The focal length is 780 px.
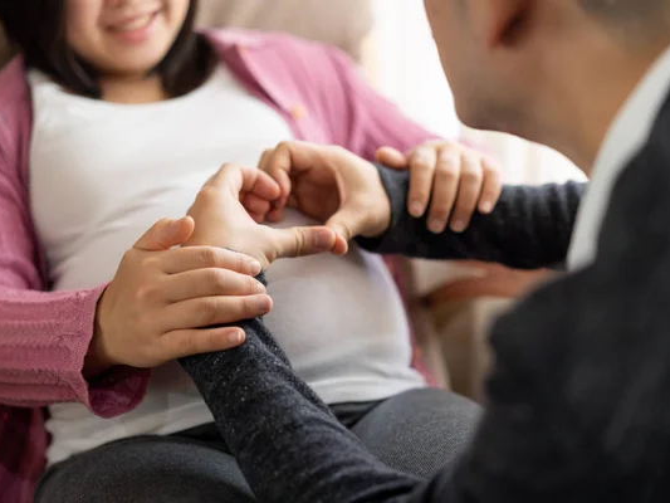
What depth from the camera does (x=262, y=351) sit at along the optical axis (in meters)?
0.58

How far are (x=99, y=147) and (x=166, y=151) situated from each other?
0.07 metres

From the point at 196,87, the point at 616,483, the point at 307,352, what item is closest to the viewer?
the point at 616,483

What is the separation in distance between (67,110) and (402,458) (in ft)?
1.84

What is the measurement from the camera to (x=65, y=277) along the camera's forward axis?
0.84 m

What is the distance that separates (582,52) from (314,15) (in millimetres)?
704

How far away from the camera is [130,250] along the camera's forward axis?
671 mm

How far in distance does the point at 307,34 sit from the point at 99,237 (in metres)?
0.46

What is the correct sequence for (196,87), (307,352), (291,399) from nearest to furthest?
(291,399) → (307,352) → (196,87)

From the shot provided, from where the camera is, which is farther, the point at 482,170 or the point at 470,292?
the point at 470,292

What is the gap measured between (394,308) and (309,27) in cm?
47

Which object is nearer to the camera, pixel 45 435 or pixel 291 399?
pixel 291 399

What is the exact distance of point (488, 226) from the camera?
82cm

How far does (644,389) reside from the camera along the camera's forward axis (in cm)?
30

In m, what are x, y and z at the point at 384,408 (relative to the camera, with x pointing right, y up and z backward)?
(0.05, -0.16, -0.78)

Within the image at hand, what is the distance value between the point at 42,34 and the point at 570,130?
69 cm

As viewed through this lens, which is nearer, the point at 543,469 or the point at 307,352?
the point at 543,469

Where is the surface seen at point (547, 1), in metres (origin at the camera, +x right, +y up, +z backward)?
(0.13, 0.15, -0.48)

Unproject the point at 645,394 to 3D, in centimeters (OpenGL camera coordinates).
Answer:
(12, -6, -30)

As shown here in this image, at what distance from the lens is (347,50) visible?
114cm

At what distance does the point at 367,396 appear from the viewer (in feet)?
2.59

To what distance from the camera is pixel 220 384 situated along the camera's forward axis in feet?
1.84

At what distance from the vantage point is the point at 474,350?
114cm
